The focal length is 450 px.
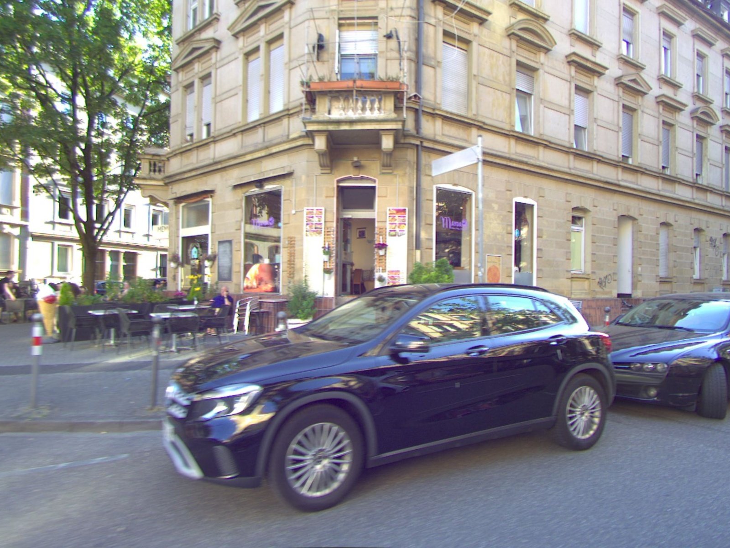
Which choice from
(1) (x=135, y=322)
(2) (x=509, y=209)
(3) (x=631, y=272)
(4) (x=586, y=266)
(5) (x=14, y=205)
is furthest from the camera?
(5) (x=14, y=205)

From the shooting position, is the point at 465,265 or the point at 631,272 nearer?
the point at 465,265

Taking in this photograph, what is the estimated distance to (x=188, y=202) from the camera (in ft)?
48.5

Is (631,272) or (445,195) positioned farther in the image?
(631,272)

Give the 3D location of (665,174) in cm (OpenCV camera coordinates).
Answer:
(1175, -373, 1827)

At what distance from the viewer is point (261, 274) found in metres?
12.1

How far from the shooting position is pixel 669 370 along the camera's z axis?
5.35 meters

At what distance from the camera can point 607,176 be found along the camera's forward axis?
16096 millimetres

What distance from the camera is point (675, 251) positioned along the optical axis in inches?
750

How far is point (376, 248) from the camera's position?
10.9m

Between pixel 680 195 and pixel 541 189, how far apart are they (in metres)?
9.09

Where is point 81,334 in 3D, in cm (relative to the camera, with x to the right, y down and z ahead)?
(-667, 137, 1023)

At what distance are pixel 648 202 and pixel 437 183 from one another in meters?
10.8

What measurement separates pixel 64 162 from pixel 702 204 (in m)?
27.2

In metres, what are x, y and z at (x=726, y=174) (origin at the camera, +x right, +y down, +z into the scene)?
(16.87, -4.47, 21.97)

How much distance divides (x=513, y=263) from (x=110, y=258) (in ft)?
93.7

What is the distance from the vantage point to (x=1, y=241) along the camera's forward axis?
986 inches

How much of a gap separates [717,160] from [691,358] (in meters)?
20.9

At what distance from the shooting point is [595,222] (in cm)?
1568

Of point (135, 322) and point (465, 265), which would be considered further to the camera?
point (465, 265)

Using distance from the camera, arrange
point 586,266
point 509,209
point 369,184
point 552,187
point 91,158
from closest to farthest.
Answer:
point 369,184 < point 509,209 < point 552,187 < point 586,266 < point 91,158

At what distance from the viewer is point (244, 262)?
12536 mm

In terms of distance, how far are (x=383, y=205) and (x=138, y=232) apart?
96.2ft
